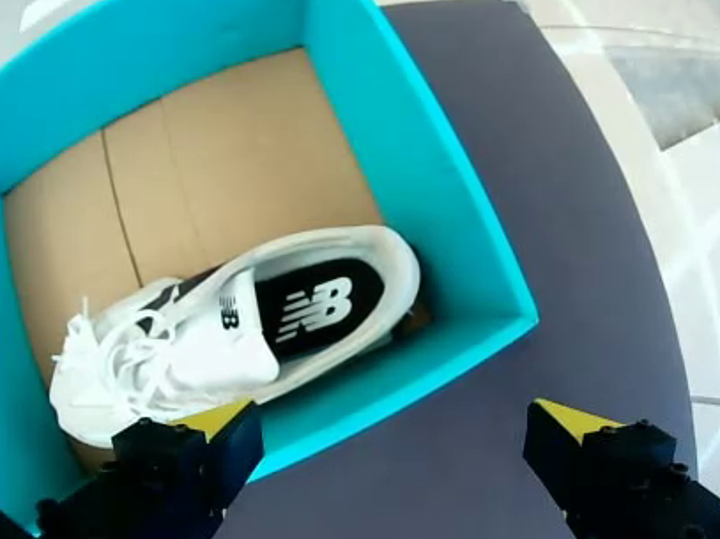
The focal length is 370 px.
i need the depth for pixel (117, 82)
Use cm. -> Approximately 23.3 centimeters.
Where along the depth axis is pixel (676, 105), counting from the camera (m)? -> Approximately 1.515 meters.
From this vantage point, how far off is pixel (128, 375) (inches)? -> It's roughly 7.4 inches from the lens.
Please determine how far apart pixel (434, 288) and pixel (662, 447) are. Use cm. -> I get 21.1 centimeters.
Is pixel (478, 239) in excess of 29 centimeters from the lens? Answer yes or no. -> No
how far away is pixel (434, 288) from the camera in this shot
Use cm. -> Around 26.5 centimeters.
